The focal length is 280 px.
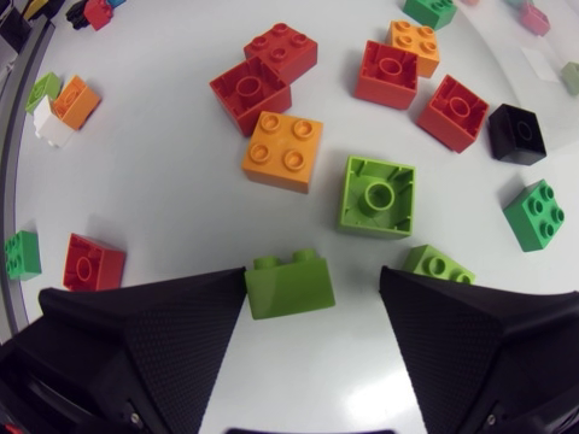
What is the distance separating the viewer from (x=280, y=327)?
12.6 cm

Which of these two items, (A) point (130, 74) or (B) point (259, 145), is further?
(A) point (130, 74)

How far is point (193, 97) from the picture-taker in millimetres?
154

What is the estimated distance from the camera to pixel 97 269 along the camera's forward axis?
0.399 feet

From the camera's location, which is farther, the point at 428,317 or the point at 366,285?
the point at 366,285

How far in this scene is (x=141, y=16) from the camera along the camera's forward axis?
0.182 m

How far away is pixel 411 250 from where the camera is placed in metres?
0.126

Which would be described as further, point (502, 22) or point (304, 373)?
point (502, 22)

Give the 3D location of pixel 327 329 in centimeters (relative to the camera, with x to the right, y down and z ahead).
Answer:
(1.7, 5.5, 12.4)

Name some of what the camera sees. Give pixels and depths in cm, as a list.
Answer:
- green brick (290, 286): 9.9 cm

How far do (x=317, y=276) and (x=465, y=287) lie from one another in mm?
52

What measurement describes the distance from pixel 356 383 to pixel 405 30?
207 mm

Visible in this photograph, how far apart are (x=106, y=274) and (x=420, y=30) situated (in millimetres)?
233

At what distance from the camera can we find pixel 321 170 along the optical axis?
0.139 m

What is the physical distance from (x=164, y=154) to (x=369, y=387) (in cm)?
17.0

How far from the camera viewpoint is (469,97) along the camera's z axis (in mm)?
121

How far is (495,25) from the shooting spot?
0.156 metres

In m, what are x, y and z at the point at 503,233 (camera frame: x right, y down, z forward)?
(0.124, 0.011, 0.125)
